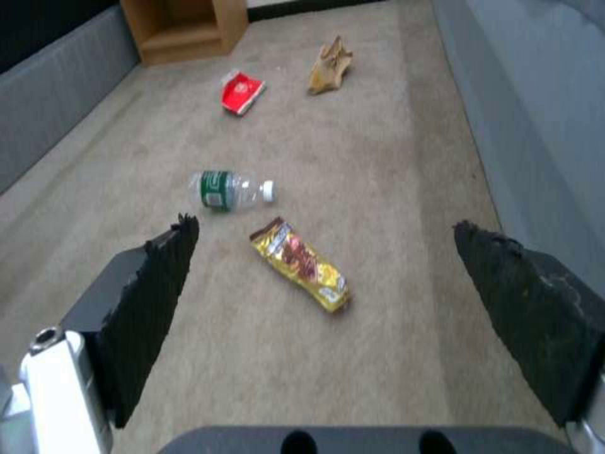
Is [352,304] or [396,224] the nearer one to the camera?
[352,304]

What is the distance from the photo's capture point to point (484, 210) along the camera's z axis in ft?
1.751

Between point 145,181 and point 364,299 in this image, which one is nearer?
point 364,299

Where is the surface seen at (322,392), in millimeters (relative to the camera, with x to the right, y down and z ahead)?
(25, 160, 398)

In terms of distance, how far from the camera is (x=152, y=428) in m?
0.405

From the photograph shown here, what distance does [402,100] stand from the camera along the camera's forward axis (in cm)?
80.1

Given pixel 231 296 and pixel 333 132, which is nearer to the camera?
pixel 231 296

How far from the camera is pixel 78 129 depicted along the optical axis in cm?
103.8

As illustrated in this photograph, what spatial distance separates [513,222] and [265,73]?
2.797 feet

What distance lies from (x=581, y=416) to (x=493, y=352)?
372mm

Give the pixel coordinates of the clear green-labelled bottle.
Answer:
[230, 192]

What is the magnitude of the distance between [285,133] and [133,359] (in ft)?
2.465

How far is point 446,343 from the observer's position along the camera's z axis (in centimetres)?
40.8

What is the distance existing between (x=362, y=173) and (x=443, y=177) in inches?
6.25

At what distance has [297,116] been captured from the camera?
0.843m

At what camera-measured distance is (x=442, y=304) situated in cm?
44.4

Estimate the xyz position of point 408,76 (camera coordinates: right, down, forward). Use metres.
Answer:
(0.300, -0.326, 0.876)

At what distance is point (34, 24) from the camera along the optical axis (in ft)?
3.172
